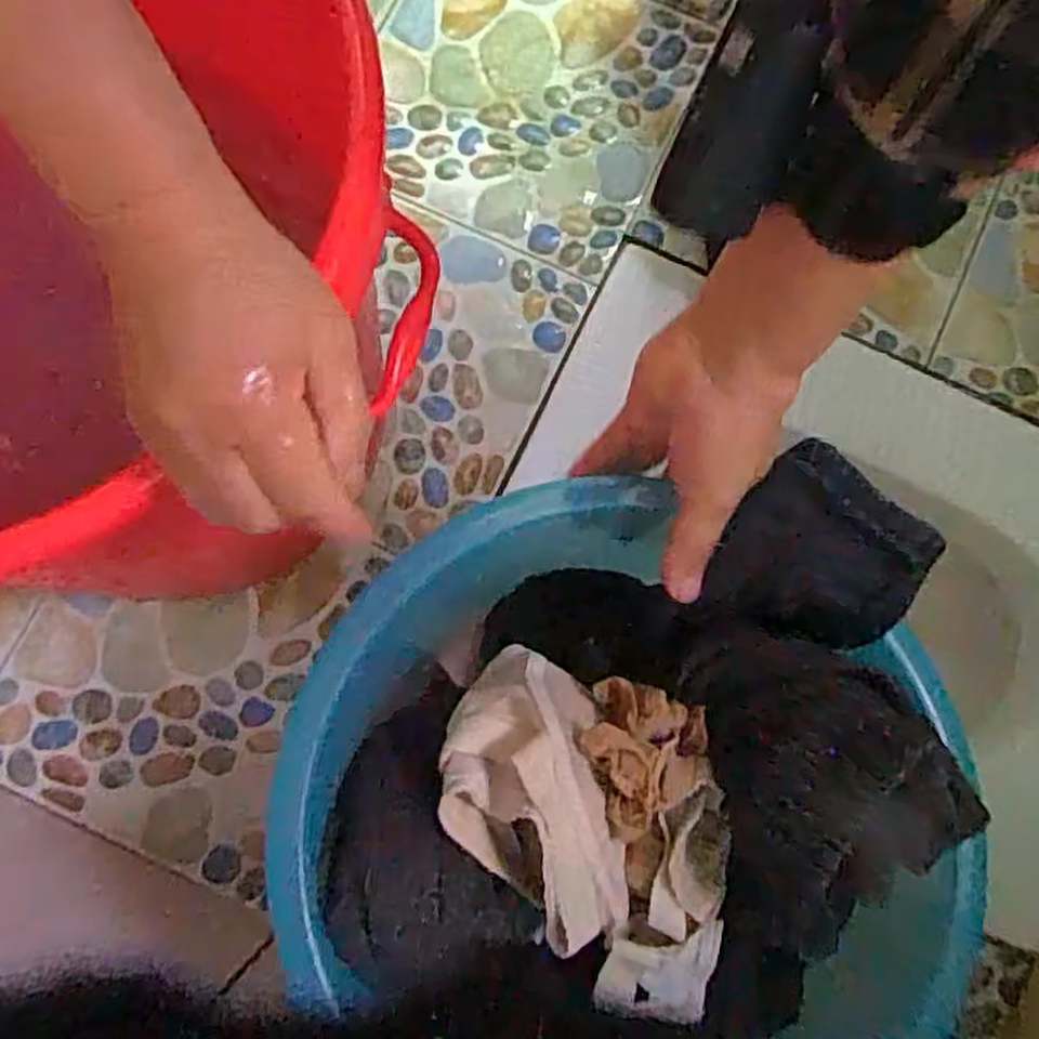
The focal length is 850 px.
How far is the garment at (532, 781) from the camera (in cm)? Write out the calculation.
Endpoints: (508, 646), (572, 956)
Real size: about 15.8 cm
Size in the image = sqrt((572 - 508)^2 + (956 - 646)^2) = 317 px
Depth = focal length * real size / size in the image = 850 * 15.8 / 317 = 42.4 cm
